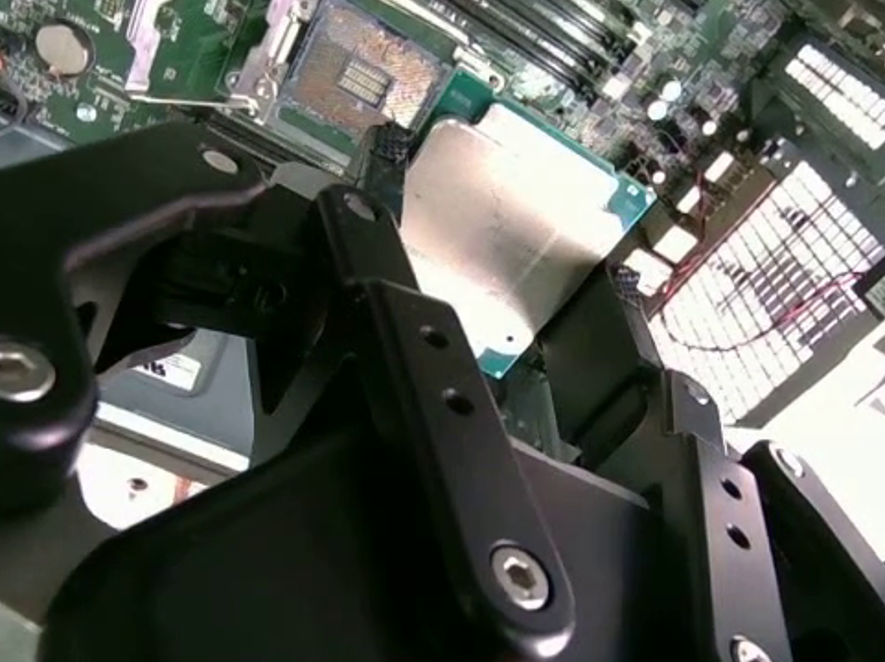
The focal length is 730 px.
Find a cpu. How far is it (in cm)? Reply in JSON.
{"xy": [499, 232], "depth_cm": 15.2}
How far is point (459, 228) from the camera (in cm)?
15.0
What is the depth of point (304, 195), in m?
0.126
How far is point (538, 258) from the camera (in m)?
0.156
